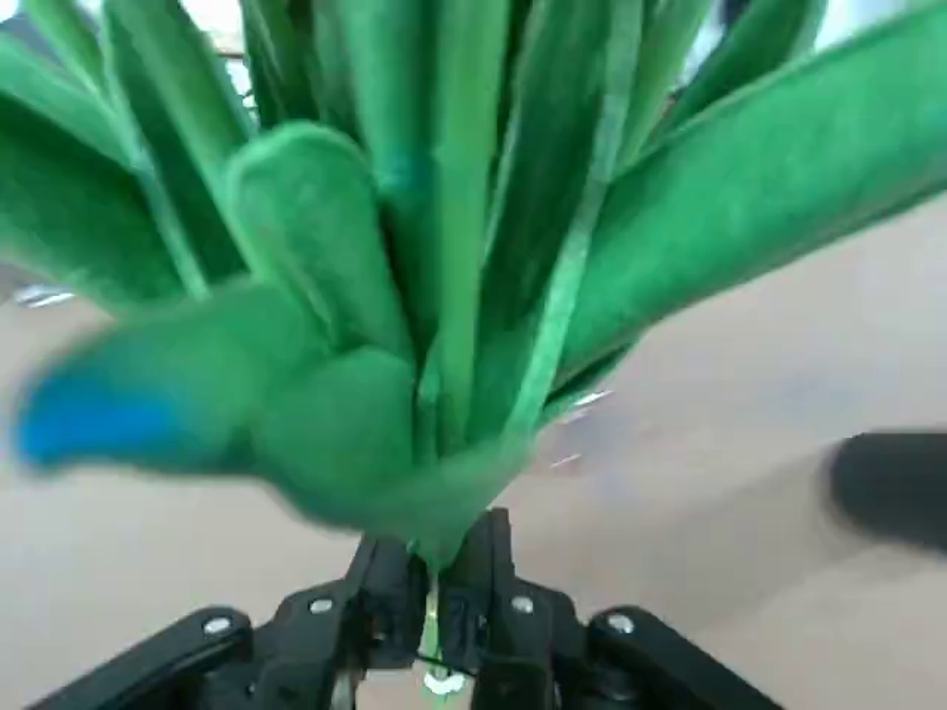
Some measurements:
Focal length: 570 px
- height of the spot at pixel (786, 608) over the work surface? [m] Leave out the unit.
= 0.000
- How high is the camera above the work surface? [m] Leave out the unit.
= 0.552
